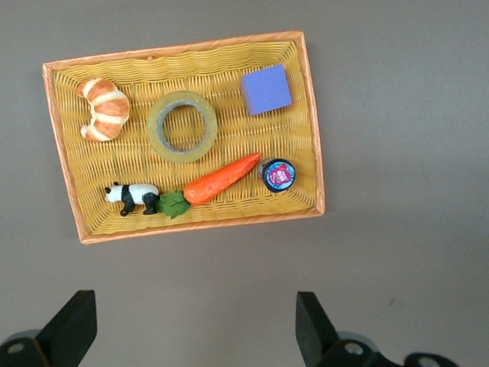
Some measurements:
### Check the length of the basket @ 208,69. Measure in centimeters. Roughly is fine.
approx. 40 centimeters

### How far does the tape @ 176,99 lie from the point of view of this shot? Measure in centimeters. Roughly is fine.
approx. 52 centimeters

### Teleop here, how wide is the tape @ 176,99 so I can set the jaws? Measure in centimeters. Roughly is fine.
approx. 11 centimeters

### Quick check: width of the basket @ 208,69? Measure in centimeters. Roughly is fine.
approx. 28 centimeters

### Please report the distance between the lens and the basket @ 208,69. Measure in centimeters. Roughly is fine.
approx. 55 centimeters

### How far is the basket @ 208,69 from the tape @ 176,99? Measure in centimeters. Roughly is fine.
approx. 8 centimeters

